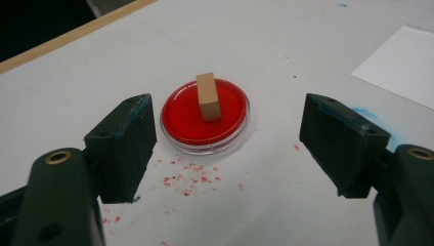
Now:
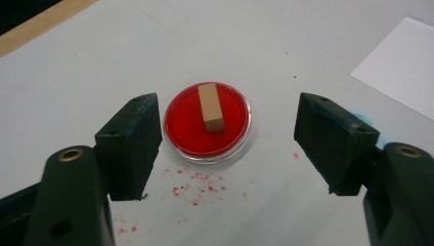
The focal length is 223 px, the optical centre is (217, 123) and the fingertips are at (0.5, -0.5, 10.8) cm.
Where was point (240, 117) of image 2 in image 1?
[237, 108]
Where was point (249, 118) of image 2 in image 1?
[247, 110]
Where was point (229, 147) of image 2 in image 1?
[226, 135]
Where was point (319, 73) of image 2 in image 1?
[320, 73]
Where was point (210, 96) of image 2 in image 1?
[208, 83]
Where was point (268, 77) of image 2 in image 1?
[268, 77]
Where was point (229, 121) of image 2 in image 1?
[227, 111]
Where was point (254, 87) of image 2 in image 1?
[254, 86]
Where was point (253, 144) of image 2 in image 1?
[251, 136]
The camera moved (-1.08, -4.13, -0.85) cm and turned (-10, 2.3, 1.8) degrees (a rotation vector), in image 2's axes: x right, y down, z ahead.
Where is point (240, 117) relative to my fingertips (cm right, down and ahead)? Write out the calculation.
In image 1: (237, 108)
Lens distortion: small
Corrected for the turn = (237, 108) rotated by (10, -2.3, -1.8) degrees = (227, 68)
Shift in y = 68 − 117 = -49 px
Pixels from centre = 68 − 123 = -55 px
Depth = (focal length × move down − pixels from centre × move ahead) ÷ shift = (223 × (-4.13) − (-55) × (-0.85)) ÷ (-49) = (-920.99 − 46.75) ÷ (-49) = -967.74 ÷ (-49) = 19.7 cm
Right of the camera = (x − centre x) × depth ÷ focal length = (240 − 217) × 19.7 ÷ 223 = 2.0 cm
Down from the camera = (y − centre y) × depth ÷ focal length = (117 − 123) × 19.7 ÷ 223 = -0.5 cm
From the fingertips = (right, down, depth) − fingertips = (2.0, -0.5, 19.7) − (0.5, -0.5, 10.8) = (1.5, 0.0, 8.9) cm
Between the fingers? no
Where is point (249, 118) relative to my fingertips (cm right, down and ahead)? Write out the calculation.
In image 1: (247, 110)
Lens distortion: small
Corrected for the turn = (247, 110) rotated by (10, -2.3, -1.8) degrees = (238, 69)
Shift in y = 69 − 118 = -49 px
Pixels from centre = 69 − 123 = -54 px
Depth = (focal length × move down − pixels from centre × move ahead) ÷ shift = (223 × (-4.13) − (-54) × (-0.85)) ÷ (-49) = (-920.99 − 45.9) ÷ (-49) = -966.89 ÷ (-49) = 19.7 cm
Right of the camera = (x − centre x) × depth ÷ focal length = (249 − 217) × 19.7 ÷ 223 = 2.8 cm
Down from the camera = (y − centre y) × depth ÷ focal length = (118 − 123) × 19.7 ÷ 223 = -0.4 cm
From the fingertips = (right, down, depth) − fingertips = (2.8, -0.4, 19.7) − (0.5, -0.5, 10.8) = (2.3, 0.1, 8.9) cm
Between the fingers? no
